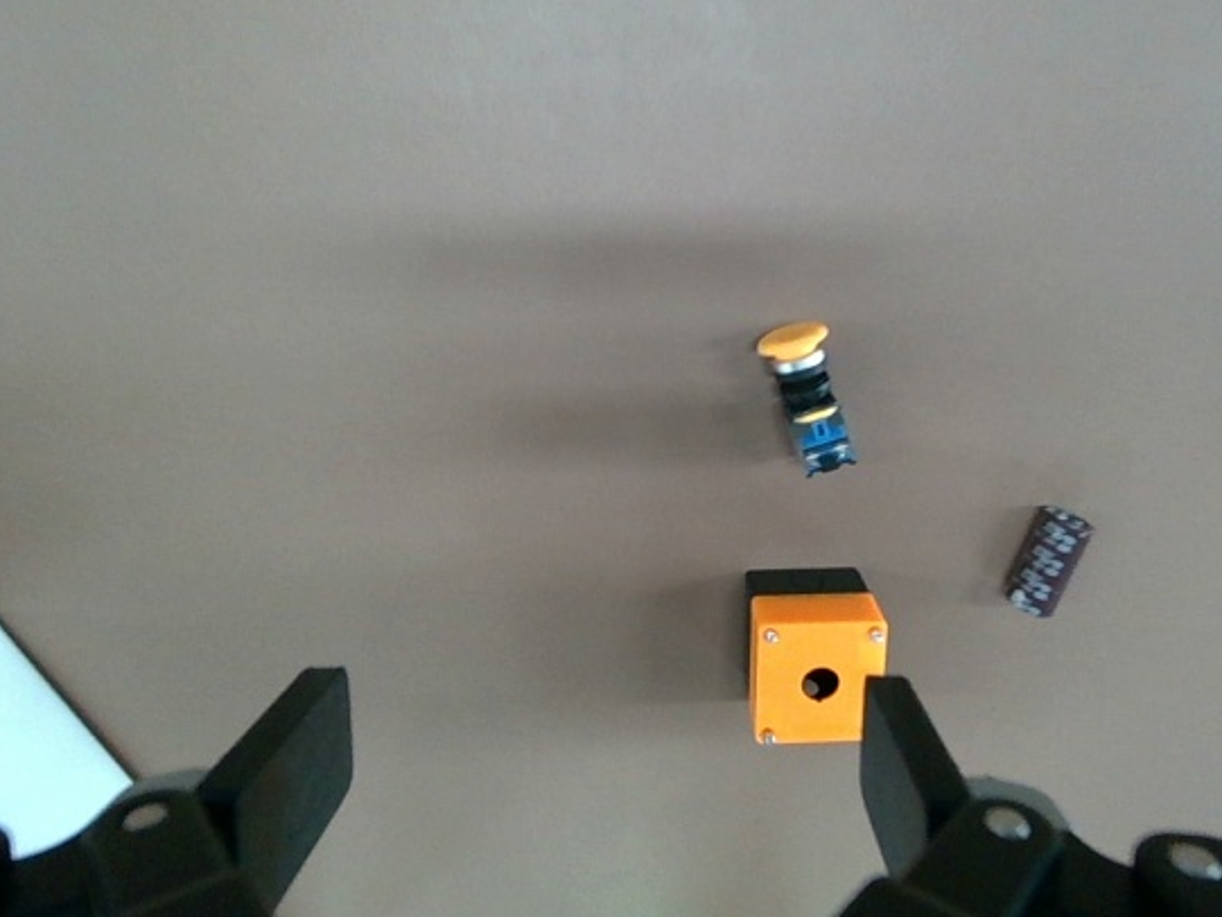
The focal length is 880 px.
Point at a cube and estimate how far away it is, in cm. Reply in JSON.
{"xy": [818, 667], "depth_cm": 49.7}
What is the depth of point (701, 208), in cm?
47.5
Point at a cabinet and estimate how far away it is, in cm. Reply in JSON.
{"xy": [12, 739], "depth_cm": 49.9}
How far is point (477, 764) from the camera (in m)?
0.57
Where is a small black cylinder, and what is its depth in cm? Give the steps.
Location: (1049, 561)
Endpoints: (1023, 610), (1069, 511)
Span in pixels = sqrt((1069 - 1023)^2 + (610 - 511)^2) = 109 px
True span: about 6.6 cm
Depth = focal length * true span / span in pixels = 880 * 6.6 / 109 = 53.3 cm
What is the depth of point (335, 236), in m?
0.47
